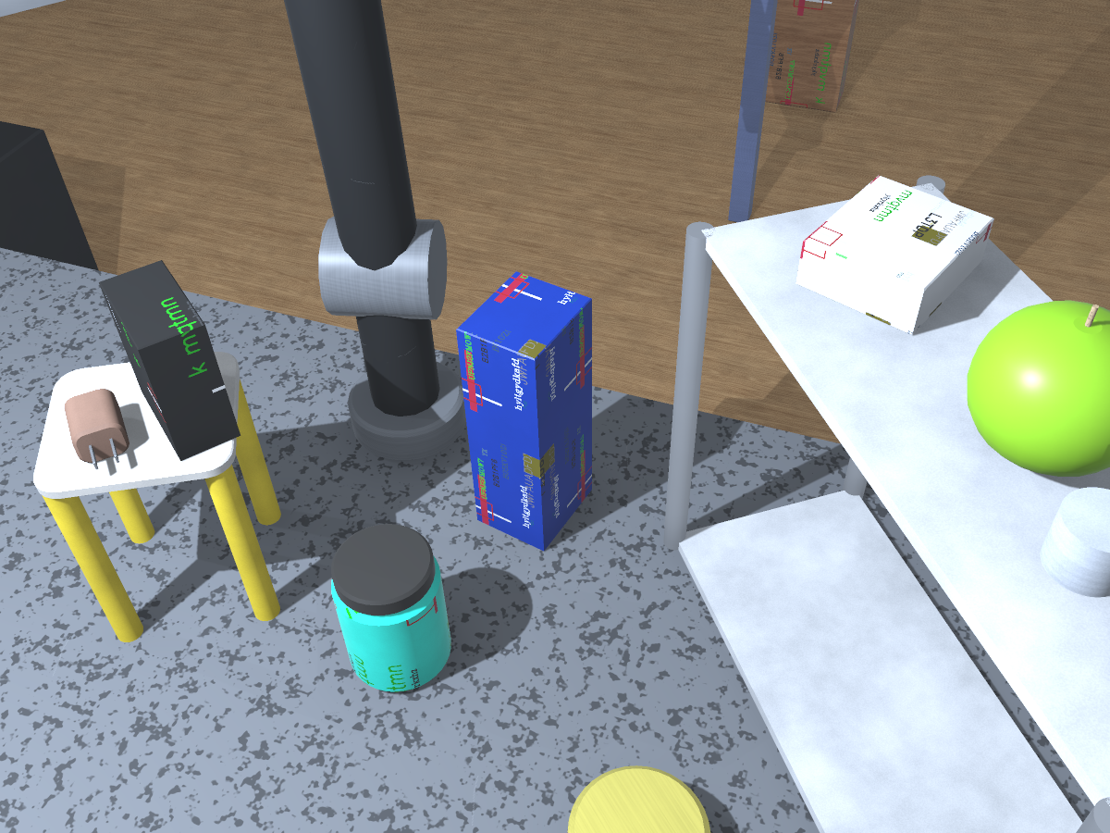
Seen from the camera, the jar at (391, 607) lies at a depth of 0.69 metres.
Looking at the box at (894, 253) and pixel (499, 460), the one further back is pixel (499, 460).
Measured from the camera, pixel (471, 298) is 2.13 metres away.
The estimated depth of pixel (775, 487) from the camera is 0.88 metres.
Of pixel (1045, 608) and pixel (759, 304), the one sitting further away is pixel (759, 304).
